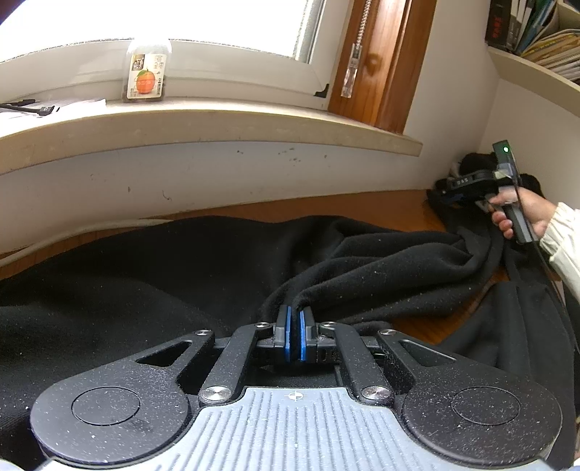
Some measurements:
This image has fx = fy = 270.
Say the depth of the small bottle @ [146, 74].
Approx. 18.9 centimetres
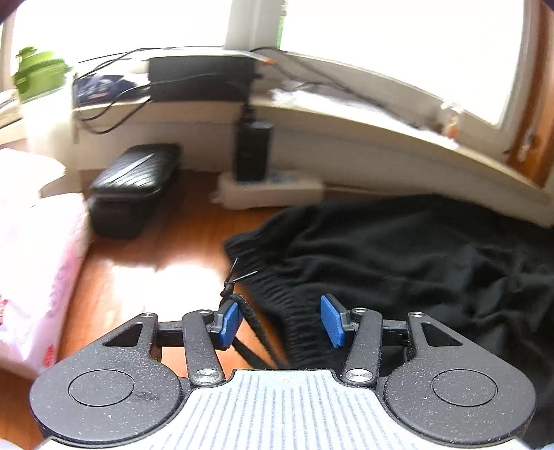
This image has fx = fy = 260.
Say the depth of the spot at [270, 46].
Approx. 33.5 centimetres
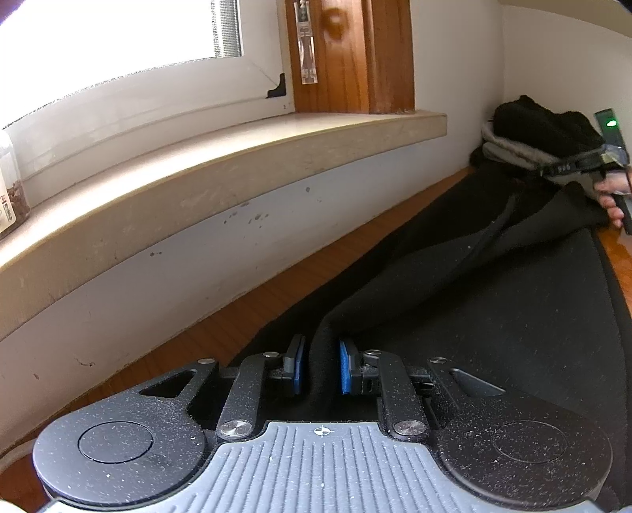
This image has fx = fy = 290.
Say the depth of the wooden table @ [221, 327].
Approx. 19.6 centimetres
